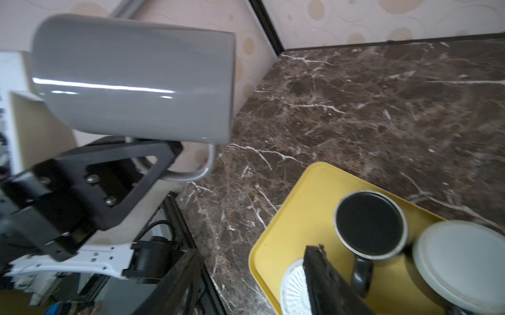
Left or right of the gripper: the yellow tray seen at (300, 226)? Right
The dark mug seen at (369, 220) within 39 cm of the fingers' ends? Yes
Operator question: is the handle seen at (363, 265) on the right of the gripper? Yes
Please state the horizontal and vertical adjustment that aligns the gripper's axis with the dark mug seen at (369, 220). Right by 15.1 cm, down by 8.2 cm
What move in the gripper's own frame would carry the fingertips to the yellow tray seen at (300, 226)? Right by 10.2 cm, down by 19.7 cm, forward by 19.8 cm
